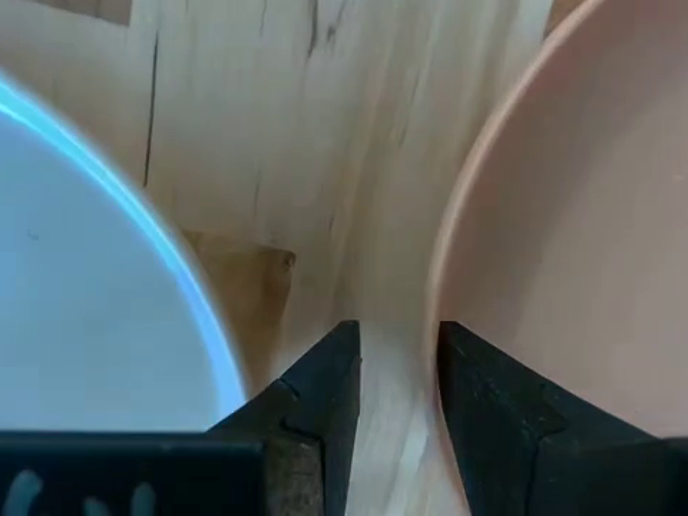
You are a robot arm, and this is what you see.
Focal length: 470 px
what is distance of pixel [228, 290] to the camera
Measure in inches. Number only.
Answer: 4.4
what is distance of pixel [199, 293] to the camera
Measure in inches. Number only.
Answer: 4.0
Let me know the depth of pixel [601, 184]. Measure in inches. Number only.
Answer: 4.4
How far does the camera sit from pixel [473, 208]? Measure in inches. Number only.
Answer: 4.2
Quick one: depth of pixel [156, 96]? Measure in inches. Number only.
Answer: 4.0
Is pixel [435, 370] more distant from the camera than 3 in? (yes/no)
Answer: yes
